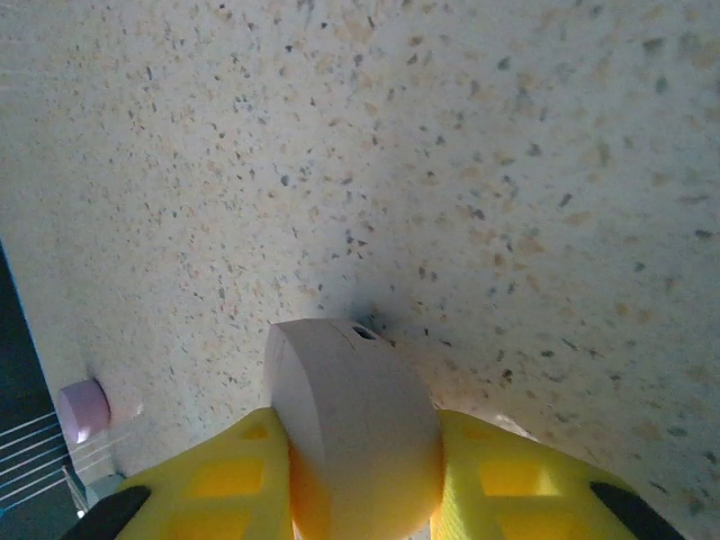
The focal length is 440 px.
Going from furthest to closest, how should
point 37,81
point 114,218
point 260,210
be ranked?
1. point 37,81
2. point 114,218
3. point 260,210

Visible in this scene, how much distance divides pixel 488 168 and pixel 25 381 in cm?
72.0

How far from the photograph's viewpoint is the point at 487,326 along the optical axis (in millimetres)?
93

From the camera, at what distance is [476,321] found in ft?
0.309

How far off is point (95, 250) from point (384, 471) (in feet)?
0.825

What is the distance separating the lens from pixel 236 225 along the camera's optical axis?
0.147 m

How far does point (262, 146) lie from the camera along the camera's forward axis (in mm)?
127

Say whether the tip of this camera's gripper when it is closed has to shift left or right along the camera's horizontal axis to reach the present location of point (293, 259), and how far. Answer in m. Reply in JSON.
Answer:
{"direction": "left", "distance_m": 0.022}

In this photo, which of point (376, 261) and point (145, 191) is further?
point (145, 191)

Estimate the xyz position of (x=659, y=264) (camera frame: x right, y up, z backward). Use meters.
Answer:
(0.047, 0.002, -0.068)

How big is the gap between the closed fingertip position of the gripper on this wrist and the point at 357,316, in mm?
35

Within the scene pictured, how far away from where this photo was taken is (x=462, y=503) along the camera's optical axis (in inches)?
2.70

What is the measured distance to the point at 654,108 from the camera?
0.063 m

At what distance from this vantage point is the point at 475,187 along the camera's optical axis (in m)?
0.086

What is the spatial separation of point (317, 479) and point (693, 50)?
84mm

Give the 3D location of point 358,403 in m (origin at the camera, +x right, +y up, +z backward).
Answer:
(-0.001, -0.023, -0.077)

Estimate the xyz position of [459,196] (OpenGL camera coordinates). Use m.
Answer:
(0.020, 0.016, -0.088)

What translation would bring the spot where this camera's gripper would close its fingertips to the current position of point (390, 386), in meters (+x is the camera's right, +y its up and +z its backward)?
(0.004, 0.014, 0.011)

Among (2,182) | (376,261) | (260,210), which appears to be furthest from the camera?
(2,182)

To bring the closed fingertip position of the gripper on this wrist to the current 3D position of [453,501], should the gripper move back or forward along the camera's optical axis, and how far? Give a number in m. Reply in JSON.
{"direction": "back", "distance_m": 0.022}

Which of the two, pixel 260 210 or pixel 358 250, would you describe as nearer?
pixel 358 250

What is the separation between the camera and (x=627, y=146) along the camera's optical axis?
0.067 metres

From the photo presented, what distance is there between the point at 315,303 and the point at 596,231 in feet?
0.259

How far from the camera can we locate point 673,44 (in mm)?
60

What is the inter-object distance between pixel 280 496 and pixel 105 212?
21.3cm

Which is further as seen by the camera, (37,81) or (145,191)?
(37,81)

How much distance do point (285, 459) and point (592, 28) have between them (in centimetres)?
8.6
